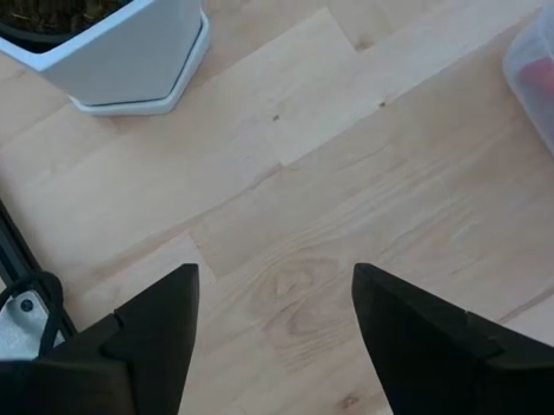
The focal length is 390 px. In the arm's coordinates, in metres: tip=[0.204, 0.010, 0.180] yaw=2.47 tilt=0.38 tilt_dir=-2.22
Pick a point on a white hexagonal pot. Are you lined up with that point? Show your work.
White hexagonal pot: at (123, 66)
Where the gripper would land: (260, 247)
Gap right in the picture ≈ -0.080 m
Gap up in the picture ≈ 0.109 m
Picture right, in the arm's axes = (cos(yaw), sin(yaw)) = (cos(2.47), sin(2.47)) = (-0.783, 0.622)
Picture up, in the arm's axes = (-sin(yaw), cos(yaw)) = (-0.622, -0.783)
Move = gap right × picture right + gap up × picture up = -0.080 × (-0.783, 0.622) + 0.109 × (-0.622, -0.783) = (-0.005, -0.135) m
Goal = tip + move = (0.204, 0.010) + (-0.005, -0.135) = (0.199, -0.125) m
Distance to move = √((-0.005)² + (-0.135)²) = 0.135 m
Lined up (within 0.02 m)? 0.135 ≥ 0.02, so no
